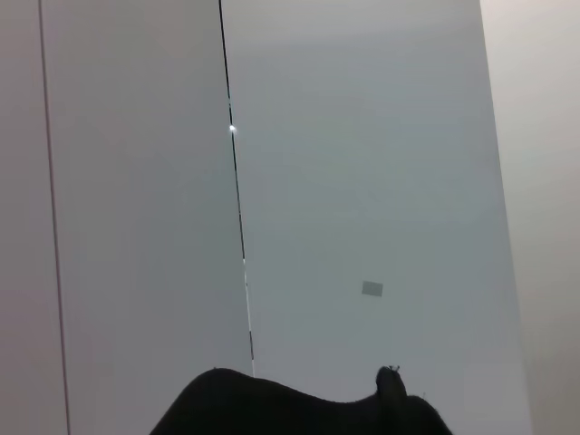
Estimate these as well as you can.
Of the surface at <366, 302> and the surface at <548, 236>, the lower depth value goes to the surface at <366, 302>.
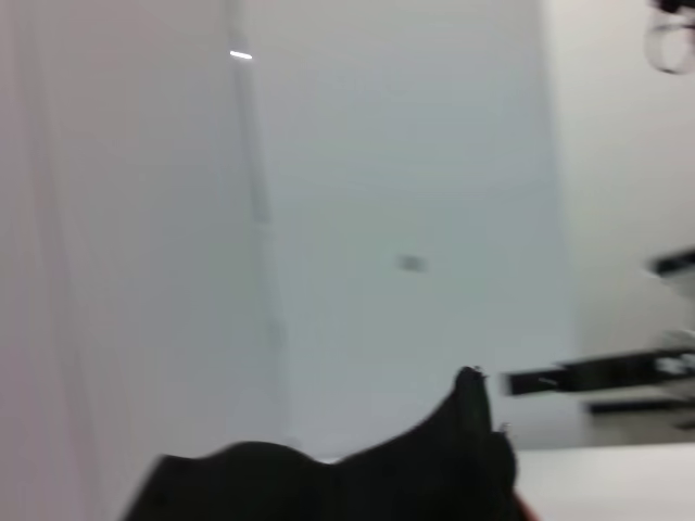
Of the surface at <348, 47> and the surface at <678, 53>, the lower depth value goes to the surface at <348, 47>.
